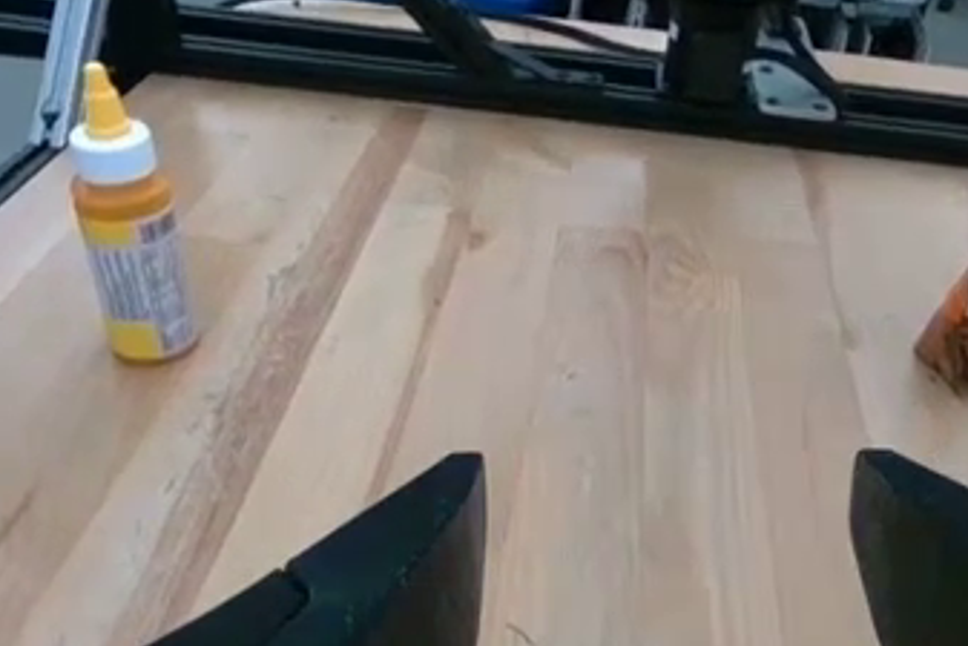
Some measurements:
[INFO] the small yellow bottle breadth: 1.3 in.
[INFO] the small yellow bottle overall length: 4.6 in.
